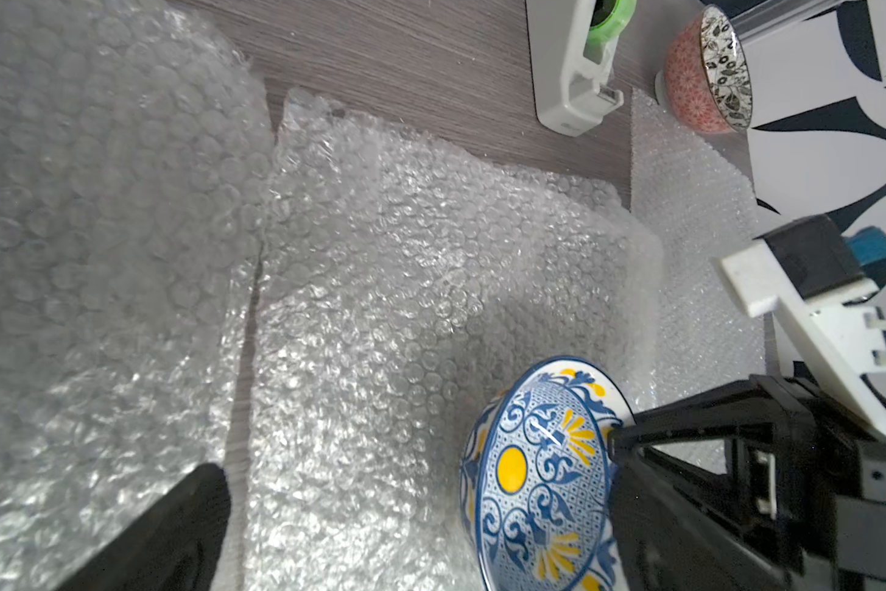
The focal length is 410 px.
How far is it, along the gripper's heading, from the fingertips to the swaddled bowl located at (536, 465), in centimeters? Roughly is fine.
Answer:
9 centimeters
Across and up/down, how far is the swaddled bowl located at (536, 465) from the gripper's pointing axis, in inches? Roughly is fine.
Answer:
3 inches right, then 4 inches down
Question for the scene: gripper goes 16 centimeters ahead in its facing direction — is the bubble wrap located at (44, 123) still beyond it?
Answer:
No
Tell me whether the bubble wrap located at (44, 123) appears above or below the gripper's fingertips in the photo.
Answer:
Above
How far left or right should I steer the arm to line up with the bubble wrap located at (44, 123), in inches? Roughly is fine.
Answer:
5 inches left
